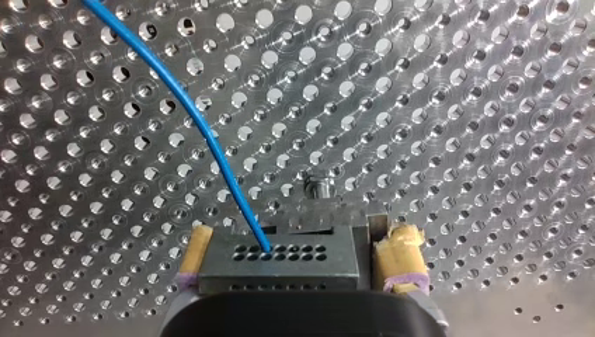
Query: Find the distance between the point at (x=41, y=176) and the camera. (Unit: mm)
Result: 256
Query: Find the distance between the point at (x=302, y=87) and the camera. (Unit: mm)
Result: 232
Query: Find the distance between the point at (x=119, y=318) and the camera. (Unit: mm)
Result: 311
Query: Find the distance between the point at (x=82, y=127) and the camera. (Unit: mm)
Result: 241
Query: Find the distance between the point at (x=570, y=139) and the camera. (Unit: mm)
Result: 247
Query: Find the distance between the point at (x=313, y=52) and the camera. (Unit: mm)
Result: 223
